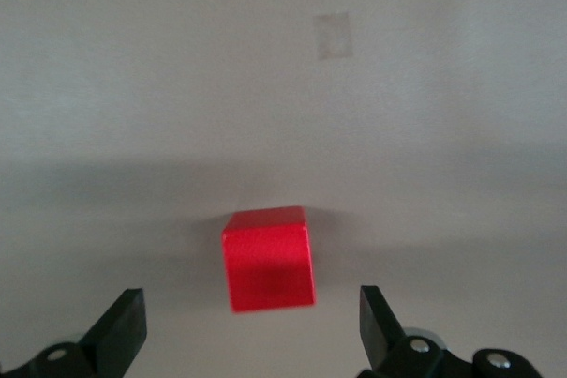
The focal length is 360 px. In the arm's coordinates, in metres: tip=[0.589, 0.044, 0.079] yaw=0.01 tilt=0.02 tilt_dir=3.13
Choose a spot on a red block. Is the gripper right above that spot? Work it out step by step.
Red block: at (265, 241)
Where the gripper would land: (260, 260)
Gap right in the picture ≈ 0.003 m
Gap up in the picture ≈ 0.011 m
Picture right, in the arm's axes = (cos(yaw), sin(yaw)) = (cos(0.01), sin(0.01)) = (1.000, 0.010)
Picture up, in the arm's axes = (-sin(yaw), cos(yaw)) = (-0.010, 1.000)
Move = gap right × picture right + gap up × picture up = 0.003 × (1.000, 0.010) + 0.011 × (-0.010, 1.000) = (0.003, 0.011) m
Target = tip + move = (0.589, 0.044) + (0.003, 0.011) = (0.592, 0.055) m
Distance to move = √(0.003² + 0.011²) = 0.011 m
Lined up (within 0.02 m)? 0.011 < 0.02, so yes
